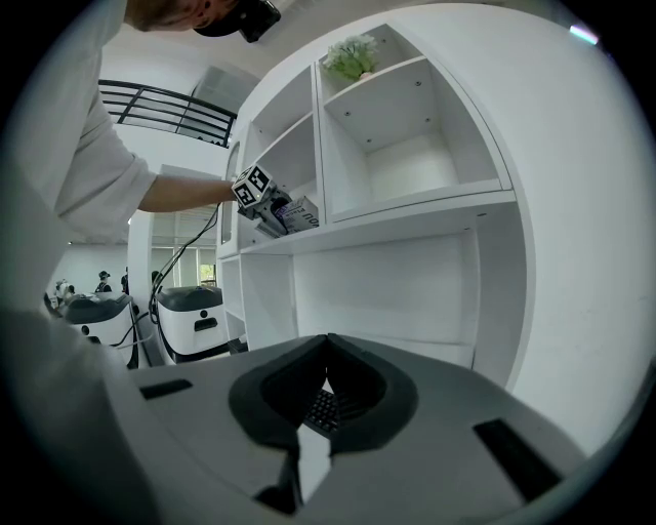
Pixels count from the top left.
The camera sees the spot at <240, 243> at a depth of 0.52 metres.
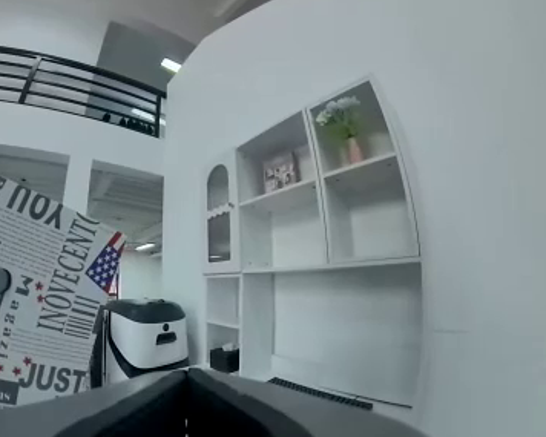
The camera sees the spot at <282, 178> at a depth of 1.18 metres.
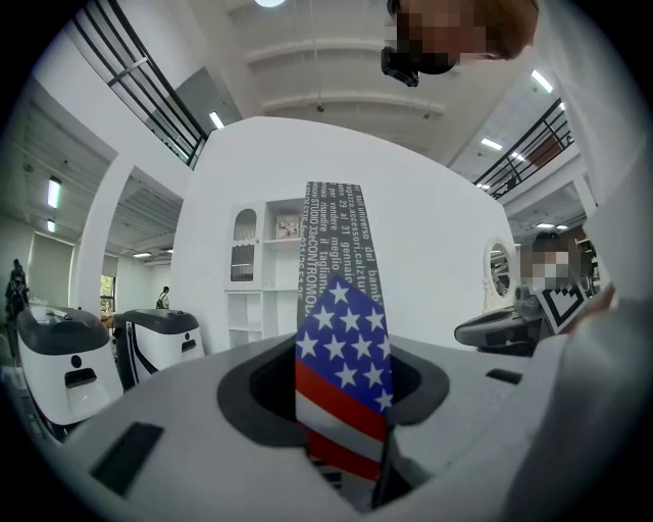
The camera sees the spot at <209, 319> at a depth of 1.10 metres.
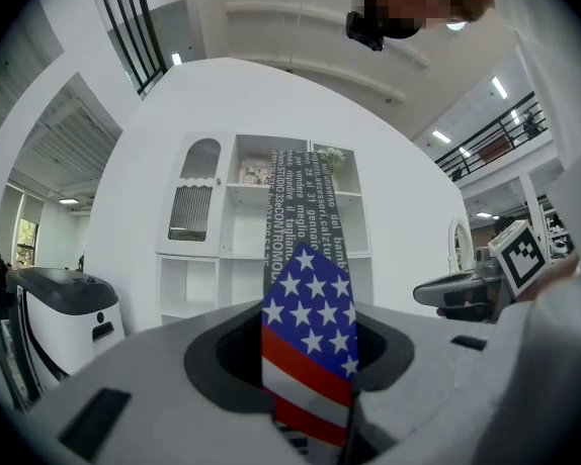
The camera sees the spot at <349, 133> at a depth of 1.13 metres.
